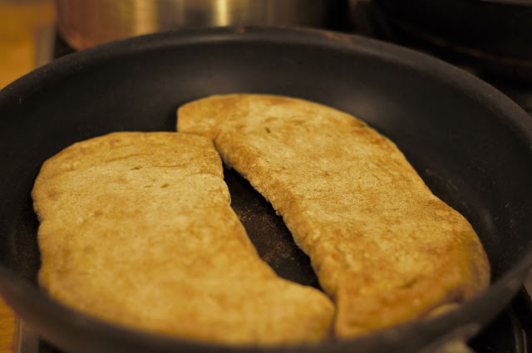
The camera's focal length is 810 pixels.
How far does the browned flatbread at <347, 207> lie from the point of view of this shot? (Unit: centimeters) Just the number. 38.5
